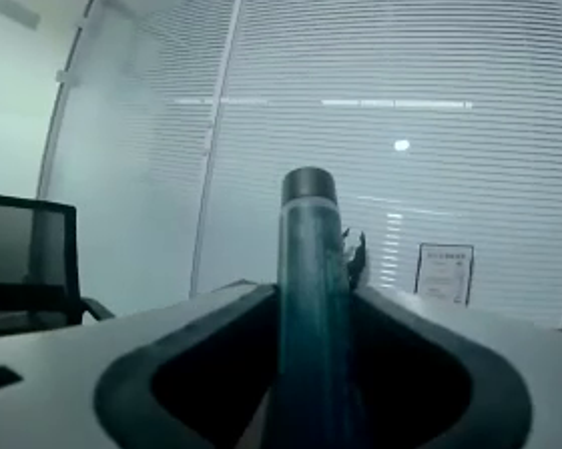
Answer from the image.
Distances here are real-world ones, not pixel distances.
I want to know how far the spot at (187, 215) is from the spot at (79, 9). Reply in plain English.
It's about 173.6 cm.
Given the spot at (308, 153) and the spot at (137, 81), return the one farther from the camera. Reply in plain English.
The spot at (137, 81).
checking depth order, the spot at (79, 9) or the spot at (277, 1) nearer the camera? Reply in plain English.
Closer: the spot at (277, 1)
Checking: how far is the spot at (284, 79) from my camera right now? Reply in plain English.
About 102.9 cm from the camera.
